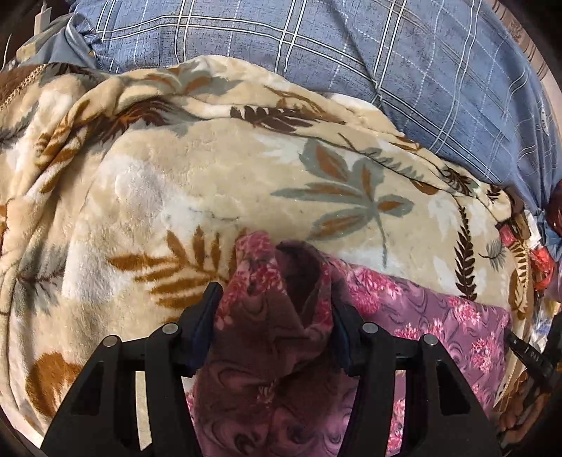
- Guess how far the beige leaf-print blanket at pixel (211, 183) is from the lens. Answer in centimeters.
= 17.4
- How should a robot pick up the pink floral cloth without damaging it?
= Pinch a fold gently, lift slowly
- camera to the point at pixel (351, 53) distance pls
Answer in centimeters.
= 20.7
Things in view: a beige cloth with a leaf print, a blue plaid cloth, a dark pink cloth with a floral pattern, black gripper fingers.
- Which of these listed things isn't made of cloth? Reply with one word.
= Gripper
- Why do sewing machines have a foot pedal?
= The pedal lets you control the sewing speed while keeping both hands free to guide the fabric.
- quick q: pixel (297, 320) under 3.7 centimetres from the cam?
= No
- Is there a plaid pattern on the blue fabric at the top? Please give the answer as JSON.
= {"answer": "yes"}
